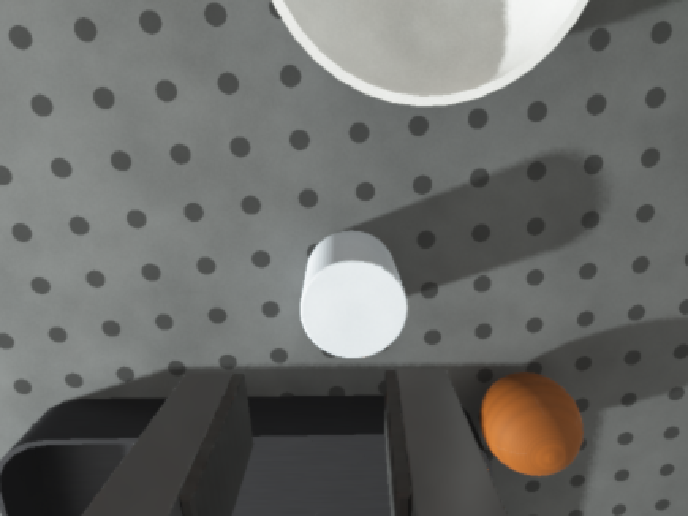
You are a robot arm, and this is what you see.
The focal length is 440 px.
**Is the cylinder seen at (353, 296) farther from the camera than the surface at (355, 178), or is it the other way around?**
surface at (355, 178)

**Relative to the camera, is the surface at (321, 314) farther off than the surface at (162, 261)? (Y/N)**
N

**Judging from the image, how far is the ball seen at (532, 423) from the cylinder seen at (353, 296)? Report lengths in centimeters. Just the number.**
9

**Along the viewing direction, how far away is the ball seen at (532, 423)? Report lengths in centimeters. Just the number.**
18

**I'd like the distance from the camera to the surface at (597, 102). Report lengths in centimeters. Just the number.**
17

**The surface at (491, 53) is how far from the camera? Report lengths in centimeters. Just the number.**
15

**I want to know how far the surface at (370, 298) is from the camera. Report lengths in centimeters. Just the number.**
16

